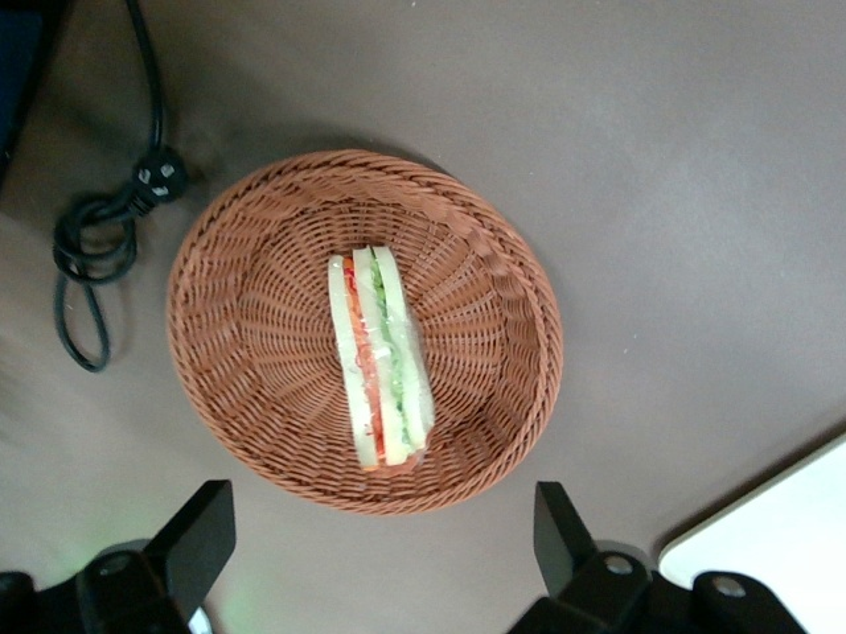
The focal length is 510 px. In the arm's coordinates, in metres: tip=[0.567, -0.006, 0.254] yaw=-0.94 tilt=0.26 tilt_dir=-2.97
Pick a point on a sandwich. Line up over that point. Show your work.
Sandwich: pixel (377, 358)
Going straight down, the gripper lands at: (445, 273)
Error right in the picture ≈ -0.038 m
Error up in the picture ≈ -0.037 m
Picture right, in the arm's axes = (cos(yaw), sin(yaw)) = (cos(-0.94), sin(-0.94)) = (0.590, -0.808)
Picture up, in the arm's axes = (-sin(yaw), cos(yaw)) = (0.808, 0.590)
Move = error right × picture right + error up × picture up = -0.038 × (0.590, -0.808) + (-0.037) × (0.808, 0.590) = (-0.052, 0.009) m
Target = tip + move = (0.567, -0.006) + (-0.052, 0.009) = (0.515, 0.003) m
Distance to move = √((-0.052)² + 0.009²) = 0.053 m
Lined up before the move (within 0.02 m)? 0.053 ≥ 0.02, so no
